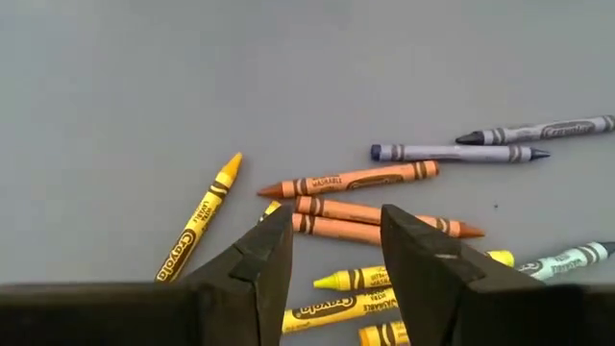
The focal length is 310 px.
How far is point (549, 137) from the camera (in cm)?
16.8
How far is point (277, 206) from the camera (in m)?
0.152
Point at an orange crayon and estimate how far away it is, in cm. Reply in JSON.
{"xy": [314, 206], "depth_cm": 15.1}
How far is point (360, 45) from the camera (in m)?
0.188
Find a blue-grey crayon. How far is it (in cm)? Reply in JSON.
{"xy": [513, 154], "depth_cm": 16.0}
